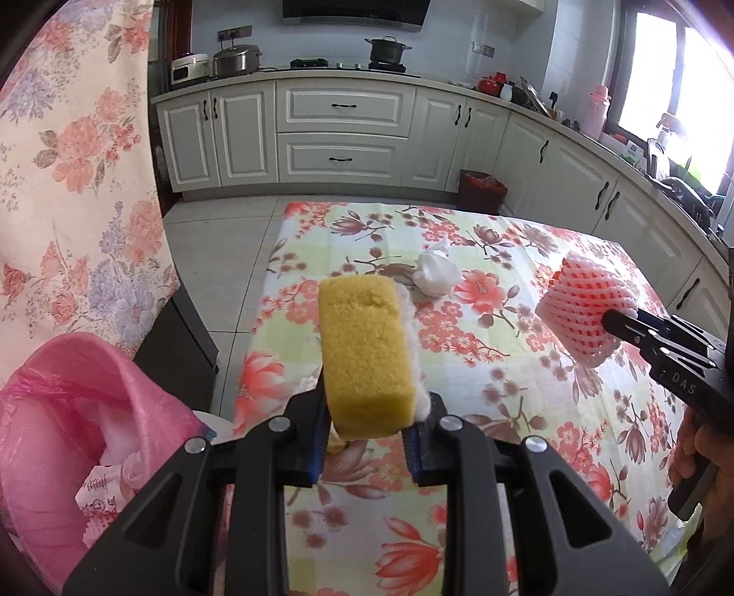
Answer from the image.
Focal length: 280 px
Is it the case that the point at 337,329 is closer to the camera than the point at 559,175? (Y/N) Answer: Y
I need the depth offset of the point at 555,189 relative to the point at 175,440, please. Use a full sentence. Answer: Seen from the camera, the point at 555,189 lies further off than the point at 175,440 by about 848 mm.
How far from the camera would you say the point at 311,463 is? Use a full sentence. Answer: Looking through the camera, the point at 311,463 is about 65 mm away.
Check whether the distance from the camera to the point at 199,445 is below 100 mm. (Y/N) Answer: Y
